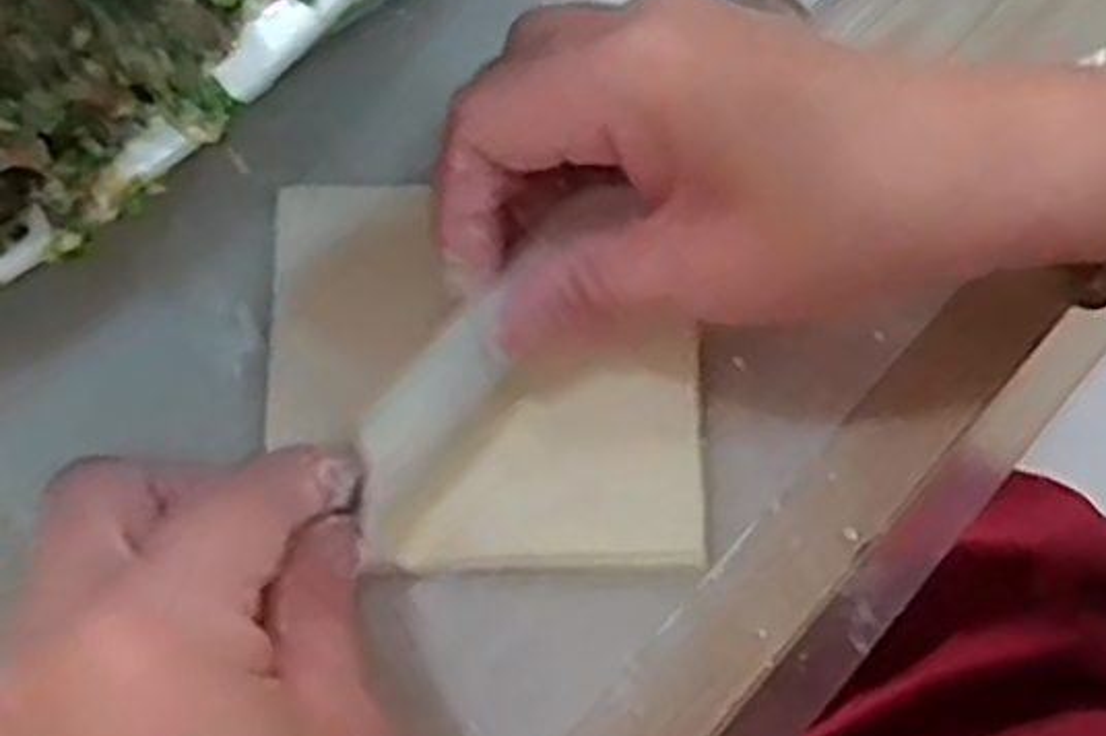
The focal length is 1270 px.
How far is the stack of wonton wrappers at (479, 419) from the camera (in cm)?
30.1
